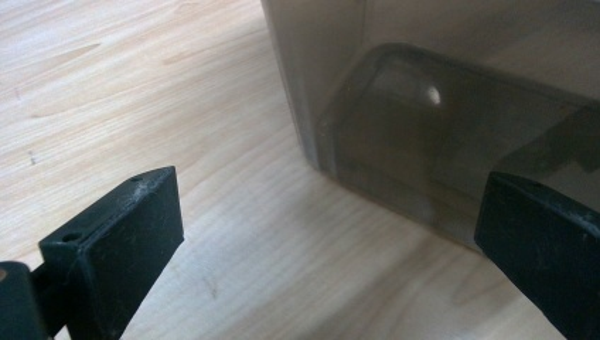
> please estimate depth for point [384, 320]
13.0 cm
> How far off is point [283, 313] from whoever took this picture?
13.4 cm
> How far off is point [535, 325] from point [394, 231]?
6.6 cm
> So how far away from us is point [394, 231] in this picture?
15.0 cm
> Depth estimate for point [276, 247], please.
14.9 cm
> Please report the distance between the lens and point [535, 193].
7.2 cm
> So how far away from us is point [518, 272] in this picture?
7.5 cm
